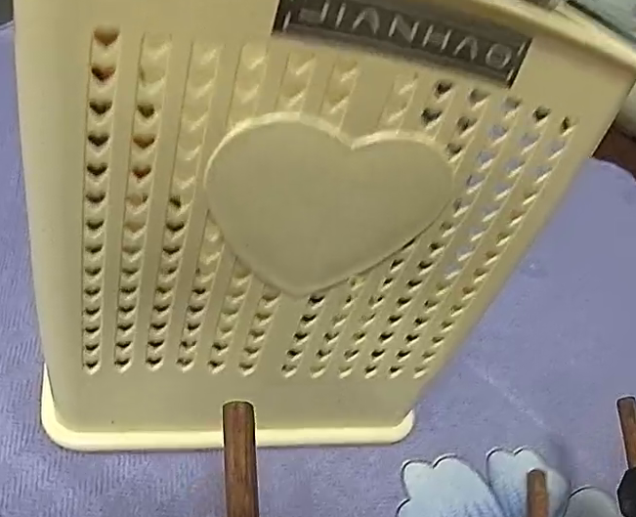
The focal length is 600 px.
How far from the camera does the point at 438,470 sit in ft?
0.678

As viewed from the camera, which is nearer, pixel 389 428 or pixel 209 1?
pixel 209 1

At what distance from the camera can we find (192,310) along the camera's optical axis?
15.2cm

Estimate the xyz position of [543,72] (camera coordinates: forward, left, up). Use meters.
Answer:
(0.121, -0.049, 0.042)

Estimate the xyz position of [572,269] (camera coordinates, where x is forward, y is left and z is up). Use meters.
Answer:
(0.350, -0.158, -0.001)

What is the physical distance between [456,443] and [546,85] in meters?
0.145

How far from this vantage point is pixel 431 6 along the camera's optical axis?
0.348 feet

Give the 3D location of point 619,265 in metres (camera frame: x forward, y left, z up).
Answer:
(0.375, -0.206, 0.004)

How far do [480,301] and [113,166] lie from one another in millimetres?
109

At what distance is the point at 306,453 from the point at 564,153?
127 millimetres

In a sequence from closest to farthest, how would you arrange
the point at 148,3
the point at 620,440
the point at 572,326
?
the point at 148,3 < the point at 620,440 < the point at 572,326

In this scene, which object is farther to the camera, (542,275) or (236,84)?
(542,275)

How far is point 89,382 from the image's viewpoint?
6.25 inches

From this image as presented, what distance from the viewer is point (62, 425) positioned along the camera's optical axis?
172 millimetres

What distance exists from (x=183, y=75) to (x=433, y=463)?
0.535ft

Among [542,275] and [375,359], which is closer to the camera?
[375,359]

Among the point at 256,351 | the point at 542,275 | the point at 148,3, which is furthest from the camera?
the point at 542,275

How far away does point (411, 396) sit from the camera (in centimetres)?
20.0

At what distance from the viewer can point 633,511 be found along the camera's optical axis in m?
0.160

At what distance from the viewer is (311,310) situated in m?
0.158

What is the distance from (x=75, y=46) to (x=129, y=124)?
0.063 ft

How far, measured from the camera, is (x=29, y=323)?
0.205 meters
